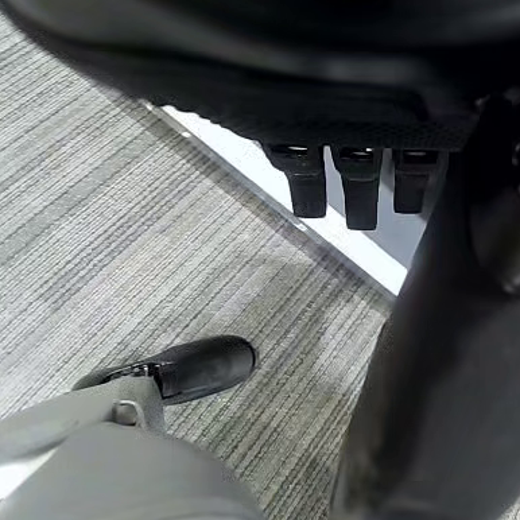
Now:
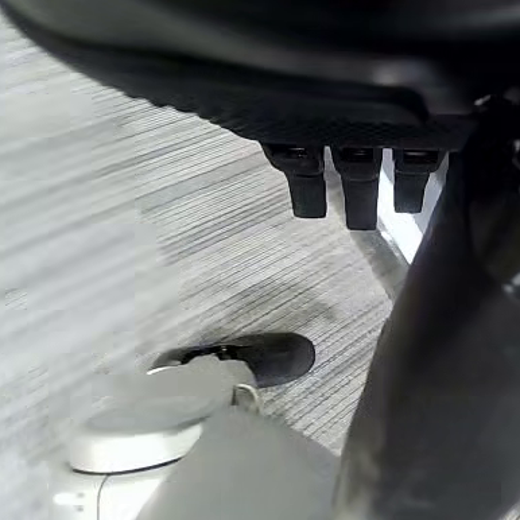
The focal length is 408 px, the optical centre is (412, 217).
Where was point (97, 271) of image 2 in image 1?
[12, 345]
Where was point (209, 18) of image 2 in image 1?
on the gripper
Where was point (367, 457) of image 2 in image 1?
on the gripper
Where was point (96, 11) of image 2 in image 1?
on the gripper
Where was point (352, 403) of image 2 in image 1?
[331, 378]
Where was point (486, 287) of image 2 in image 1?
on the gripper
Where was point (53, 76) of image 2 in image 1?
out of view
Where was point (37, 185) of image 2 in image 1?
out of view
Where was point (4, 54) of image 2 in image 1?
out of view
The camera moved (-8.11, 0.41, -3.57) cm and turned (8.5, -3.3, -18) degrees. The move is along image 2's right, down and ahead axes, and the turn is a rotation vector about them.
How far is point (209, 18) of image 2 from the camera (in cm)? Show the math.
Match in image 1: it moves with the camera, so can't triangulate
Depth by eye ≈ 5.2 cm
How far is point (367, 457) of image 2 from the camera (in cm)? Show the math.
Match in image 1: it moves with the camera, so can't triangulate
Depth by eye ≈ 9.0 cm
